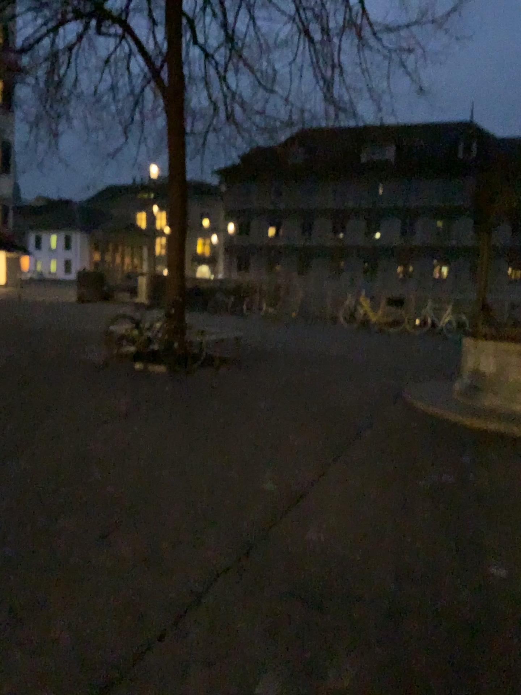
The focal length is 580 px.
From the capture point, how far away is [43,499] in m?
3.22

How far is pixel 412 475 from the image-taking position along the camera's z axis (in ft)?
13.6

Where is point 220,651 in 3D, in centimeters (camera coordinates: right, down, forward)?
(-14, 110, 206)

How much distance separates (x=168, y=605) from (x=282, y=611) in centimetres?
45

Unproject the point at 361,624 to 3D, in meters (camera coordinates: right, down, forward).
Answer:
(0.39, 1.10, 2.26)

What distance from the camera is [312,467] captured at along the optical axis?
420cm

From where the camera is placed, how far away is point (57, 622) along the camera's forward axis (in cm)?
216

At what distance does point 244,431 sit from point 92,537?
7.31 ft

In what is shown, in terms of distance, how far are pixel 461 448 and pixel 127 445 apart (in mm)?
2770

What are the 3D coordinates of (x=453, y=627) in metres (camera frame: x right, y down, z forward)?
(0.76, 1.13, 2.31)

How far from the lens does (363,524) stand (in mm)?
3227

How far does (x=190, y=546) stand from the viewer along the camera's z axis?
9.27 ft

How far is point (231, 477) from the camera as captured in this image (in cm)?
384

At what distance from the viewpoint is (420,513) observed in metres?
3.44

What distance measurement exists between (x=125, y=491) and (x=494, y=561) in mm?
2040

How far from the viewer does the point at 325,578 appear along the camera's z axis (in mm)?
2602
